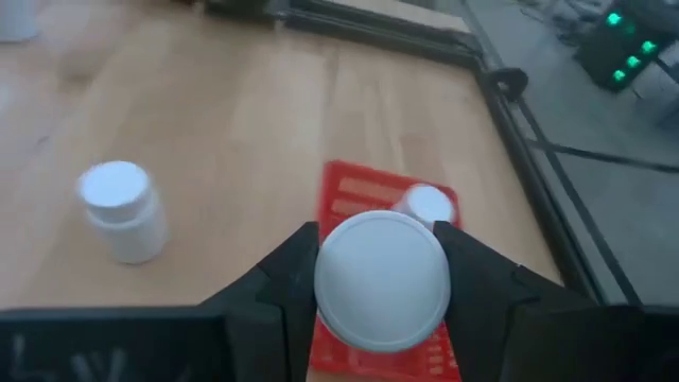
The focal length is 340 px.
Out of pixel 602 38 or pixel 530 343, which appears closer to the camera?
pixel 530 343

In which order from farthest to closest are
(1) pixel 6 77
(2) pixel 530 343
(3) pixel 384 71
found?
(3) pixel 384 71
(1) pixel 6 77
(2) pixel 530 343

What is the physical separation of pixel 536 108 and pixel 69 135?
8.793 ft

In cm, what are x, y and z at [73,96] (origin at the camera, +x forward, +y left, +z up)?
(32.9, 25.8, 9.2)

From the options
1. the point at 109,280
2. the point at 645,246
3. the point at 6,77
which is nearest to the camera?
the point at 109,280

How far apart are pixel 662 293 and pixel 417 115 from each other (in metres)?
1.832

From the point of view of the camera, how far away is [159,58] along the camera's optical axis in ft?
1.295

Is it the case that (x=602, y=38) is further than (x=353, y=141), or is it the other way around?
(x=602, y=38)

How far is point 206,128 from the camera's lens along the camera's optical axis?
34.4cm

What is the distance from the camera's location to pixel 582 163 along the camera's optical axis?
2068mm

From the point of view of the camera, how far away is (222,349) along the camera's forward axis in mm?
41

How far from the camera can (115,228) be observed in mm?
209

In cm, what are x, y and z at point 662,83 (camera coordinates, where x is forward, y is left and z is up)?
(276.7, -264.1, 87.9)

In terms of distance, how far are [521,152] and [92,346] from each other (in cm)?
46.3

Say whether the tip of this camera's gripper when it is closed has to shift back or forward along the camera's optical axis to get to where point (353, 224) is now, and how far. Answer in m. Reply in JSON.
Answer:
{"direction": "back", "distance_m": 0.018}

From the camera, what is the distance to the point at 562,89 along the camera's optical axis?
2.663 metres

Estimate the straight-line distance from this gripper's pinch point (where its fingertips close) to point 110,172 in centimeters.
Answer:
18.2

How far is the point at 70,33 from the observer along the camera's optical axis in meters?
0.385

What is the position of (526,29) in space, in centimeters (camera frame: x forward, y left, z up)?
(334.8, -185.4, 160.0)

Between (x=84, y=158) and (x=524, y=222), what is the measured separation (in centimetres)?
42.9

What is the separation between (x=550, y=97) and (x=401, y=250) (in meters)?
2.973

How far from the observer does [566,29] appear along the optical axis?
3454mm

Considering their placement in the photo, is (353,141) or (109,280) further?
(353,141)

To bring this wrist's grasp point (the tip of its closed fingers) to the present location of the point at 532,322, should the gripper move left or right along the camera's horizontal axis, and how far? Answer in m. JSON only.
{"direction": "right", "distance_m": 0.021}

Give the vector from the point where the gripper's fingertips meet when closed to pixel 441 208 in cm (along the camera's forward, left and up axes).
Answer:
(14.2, -6.5, 0.6)

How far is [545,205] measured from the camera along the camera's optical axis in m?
0.366

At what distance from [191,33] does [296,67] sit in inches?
5.62
